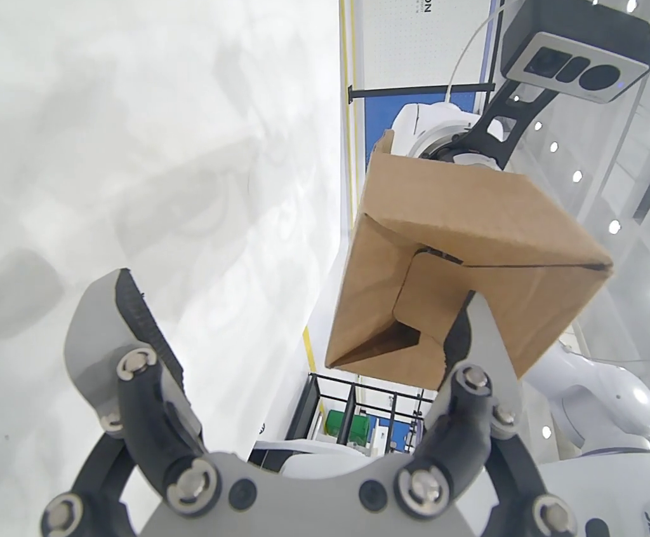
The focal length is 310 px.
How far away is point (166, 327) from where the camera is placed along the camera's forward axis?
7.99 inches

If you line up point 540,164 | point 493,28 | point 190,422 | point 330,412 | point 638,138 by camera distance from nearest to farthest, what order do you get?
1. point 190,422
2. point 493,28
3. point 330,412
4. point 638,138
5. point 540,164

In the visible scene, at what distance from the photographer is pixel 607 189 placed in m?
4.305

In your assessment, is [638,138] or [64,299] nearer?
[64,299]

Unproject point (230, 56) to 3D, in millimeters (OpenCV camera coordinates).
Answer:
(-74, -165, 233)

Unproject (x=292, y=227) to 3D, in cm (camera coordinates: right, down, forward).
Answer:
(-4.4, -5.5, 41.4)

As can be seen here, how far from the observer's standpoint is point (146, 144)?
0.170 m

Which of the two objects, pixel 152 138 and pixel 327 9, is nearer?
pixel 152 138

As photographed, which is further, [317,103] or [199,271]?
[317,103]

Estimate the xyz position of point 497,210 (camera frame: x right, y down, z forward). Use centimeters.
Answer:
(6.3, -2.1, 11.3)

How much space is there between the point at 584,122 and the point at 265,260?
654.6 cm

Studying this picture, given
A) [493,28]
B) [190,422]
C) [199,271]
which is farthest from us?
[493,28]

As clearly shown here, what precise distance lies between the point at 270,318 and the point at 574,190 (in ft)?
20.372

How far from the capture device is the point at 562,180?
202.28 inches

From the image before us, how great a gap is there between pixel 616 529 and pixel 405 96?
293.8cm

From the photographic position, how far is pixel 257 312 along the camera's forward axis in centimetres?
34.3

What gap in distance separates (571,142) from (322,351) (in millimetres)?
5466

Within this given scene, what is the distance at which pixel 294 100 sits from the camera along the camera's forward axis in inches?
14.14

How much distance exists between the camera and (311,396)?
8.181ft

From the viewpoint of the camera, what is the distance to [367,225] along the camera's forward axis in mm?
102

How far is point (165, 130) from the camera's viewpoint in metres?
0.182

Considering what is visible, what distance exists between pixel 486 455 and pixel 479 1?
3016mm

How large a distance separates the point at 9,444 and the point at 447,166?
0.231m
